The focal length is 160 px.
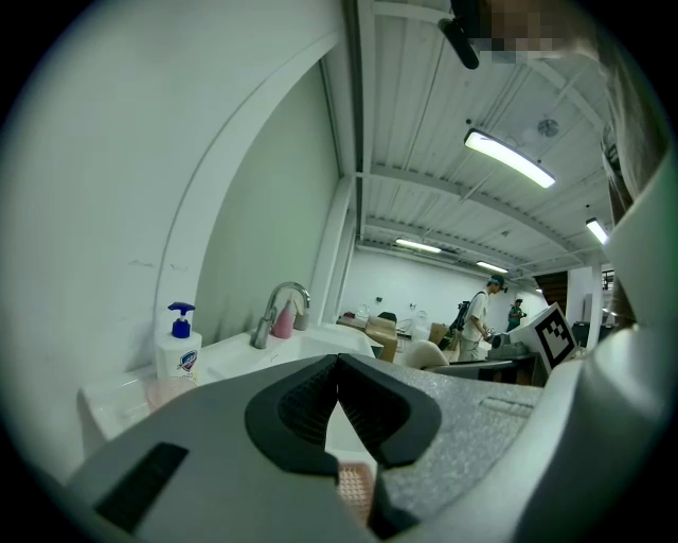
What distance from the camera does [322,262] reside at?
1.999m

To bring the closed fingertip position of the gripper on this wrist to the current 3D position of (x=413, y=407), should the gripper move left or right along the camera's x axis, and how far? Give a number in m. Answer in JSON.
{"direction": "right", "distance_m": 0.020}

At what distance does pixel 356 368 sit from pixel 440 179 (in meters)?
2.917

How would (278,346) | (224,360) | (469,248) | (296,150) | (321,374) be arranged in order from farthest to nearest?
1. (469,248)
2. (296,150)
3. (278,346)
4. (224,360)
5. (321,374)

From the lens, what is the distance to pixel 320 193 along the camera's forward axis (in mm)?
1537

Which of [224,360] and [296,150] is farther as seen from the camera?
[296,150]

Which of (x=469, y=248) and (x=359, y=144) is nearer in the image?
(x=359, y=144)

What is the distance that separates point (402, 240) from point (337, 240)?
2666mm

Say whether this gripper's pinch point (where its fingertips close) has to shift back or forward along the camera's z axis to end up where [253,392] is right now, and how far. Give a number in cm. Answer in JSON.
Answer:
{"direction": "back", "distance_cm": 5.5}

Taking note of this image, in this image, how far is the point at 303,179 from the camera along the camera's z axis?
106.4 centimetres

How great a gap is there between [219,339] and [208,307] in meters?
0.170

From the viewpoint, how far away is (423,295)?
14.643 feet

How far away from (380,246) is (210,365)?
4519 mm

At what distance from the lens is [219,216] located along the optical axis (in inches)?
18.02

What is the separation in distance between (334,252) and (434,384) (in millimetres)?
2002

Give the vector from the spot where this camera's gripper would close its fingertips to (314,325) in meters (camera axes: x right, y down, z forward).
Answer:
(-0.182, 0.322, 0.979)

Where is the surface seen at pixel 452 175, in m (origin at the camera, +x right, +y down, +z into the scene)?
(1.712, -1.451, 1.886)

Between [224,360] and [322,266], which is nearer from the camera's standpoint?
[224,360]

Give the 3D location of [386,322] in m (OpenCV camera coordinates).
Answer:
(0.966, 1.042, 3.112)

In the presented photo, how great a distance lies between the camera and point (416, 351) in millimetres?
168

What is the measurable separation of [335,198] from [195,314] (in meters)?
2.129

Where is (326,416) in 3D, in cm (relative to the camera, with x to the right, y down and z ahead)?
(-0.8, 9.2, 8.2)

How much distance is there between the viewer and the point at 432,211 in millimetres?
2930

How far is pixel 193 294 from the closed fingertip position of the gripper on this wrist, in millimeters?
381

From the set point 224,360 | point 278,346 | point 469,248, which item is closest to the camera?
point 224,360

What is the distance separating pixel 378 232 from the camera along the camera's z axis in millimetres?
4193

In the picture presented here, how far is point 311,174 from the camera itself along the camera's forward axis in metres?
1.196
